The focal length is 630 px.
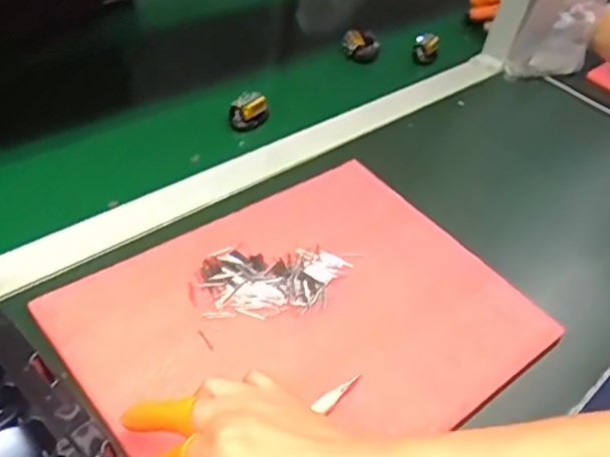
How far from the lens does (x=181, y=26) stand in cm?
113.1

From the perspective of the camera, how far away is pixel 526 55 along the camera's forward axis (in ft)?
2.989

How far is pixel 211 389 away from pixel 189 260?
17.0 centimetres

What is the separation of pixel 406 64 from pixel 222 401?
2.236 ft

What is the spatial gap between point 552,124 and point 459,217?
0.292 metres

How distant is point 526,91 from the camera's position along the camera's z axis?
895 mm

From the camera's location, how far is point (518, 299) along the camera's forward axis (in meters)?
0.547

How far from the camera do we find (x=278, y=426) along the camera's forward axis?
338 mm

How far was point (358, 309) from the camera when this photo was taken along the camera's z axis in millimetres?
522

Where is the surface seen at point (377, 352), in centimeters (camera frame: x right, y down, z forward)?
(5.7, 9.7, 49.7)

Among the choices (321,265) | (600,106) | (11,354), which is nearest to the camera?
(11,354)

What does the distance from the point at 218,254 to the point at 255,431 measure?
227 mm

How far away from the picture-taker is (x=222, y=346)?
1.540 feet

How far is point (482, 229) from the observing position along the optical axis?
1.178 m

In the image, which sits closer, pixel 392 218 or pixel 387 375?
pixel 387 375

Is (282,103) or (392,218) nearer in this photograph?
(392,218)

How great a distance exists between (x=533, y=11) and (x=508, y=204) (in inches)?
14.76

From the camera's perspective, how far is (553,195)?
1.042 m

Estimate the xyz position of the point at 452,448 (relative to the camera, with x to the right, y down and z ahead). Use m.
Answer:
(0.078, 0.115, 0.331)

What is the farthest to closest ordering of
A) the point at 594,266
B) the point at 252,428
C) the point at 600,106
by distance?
the point at 594,266 > the point at 600,106 > the point at 252,428

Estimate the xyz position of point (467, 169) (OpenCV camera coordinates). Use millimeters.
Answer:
(283, -103, 1105)

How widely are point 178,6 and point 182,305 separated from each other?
29.81 inches

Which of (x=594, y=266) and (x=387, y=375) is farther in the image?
(x=594, y=266)
